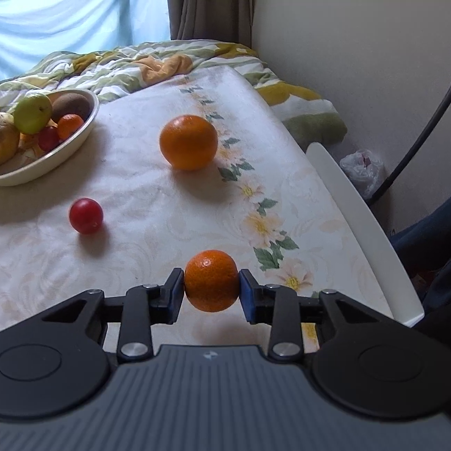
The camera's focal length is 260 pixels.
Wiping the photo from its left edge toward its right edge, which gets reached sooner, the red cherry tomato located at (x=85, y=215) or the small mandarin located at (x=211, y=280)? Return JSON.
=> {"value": "the red cherry tomato"}
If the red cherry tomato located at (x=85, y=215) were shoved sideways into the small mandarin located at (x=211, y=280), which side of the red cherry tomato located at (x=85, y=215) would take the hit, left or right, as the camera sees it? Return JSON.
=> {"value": "right"}
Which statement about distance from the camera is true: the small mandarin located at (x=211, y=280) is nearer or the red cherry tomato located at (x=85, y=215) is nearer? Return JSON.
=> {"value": "the small mandarin is nearer"}
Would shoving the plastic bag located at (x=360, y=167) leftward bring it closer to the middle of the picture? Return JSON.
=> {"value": "yes"}
